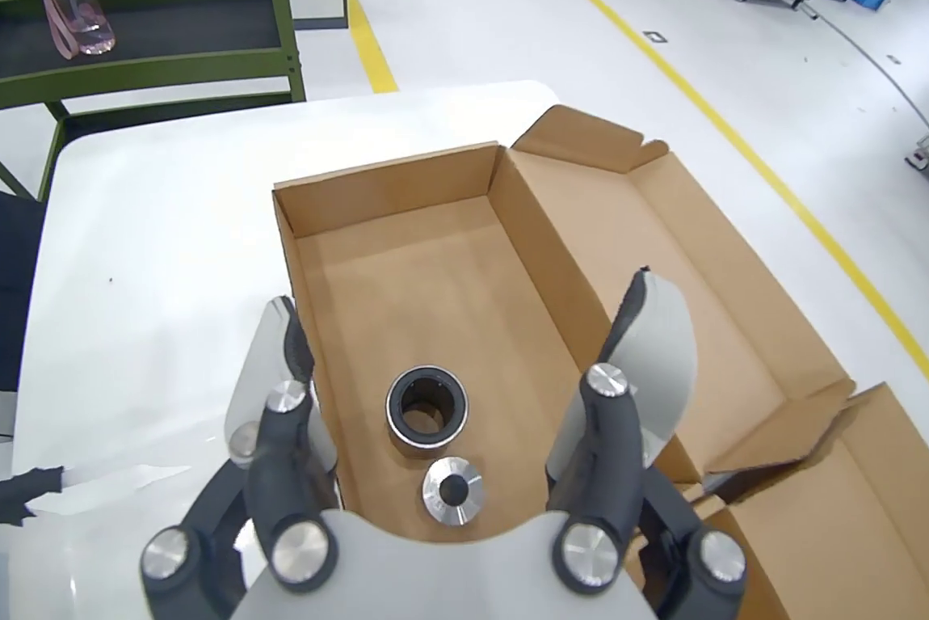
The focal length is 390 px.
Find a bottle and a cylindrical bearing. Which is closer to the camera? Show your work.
Bottle: at (78, 26), depth: about 69.5 cm
Cylindrical bearing: at (427, 402), depth: about 28.1 cm
Depths: 28.1 < 69.5
Closer to the camera: cylindrical bearing
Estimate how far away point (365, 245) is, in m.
0.37
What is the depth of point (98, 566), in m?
0.23
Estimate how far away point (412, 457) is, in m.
0.28
